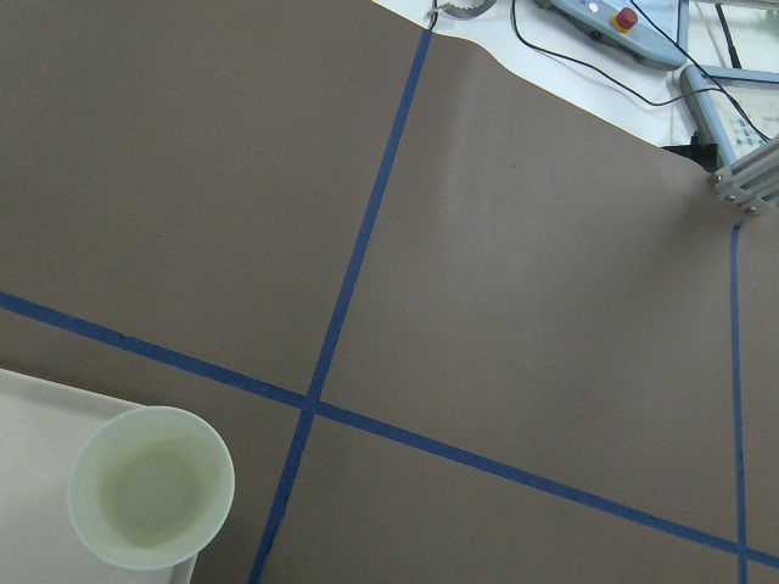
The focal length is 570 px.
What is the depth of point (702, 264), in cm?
59.3
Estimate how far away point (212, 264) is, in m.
0.41
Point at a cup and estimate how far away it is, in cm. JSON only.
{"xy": [152, 477], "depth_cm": 34.6}
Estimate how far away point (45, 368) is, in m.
0.35
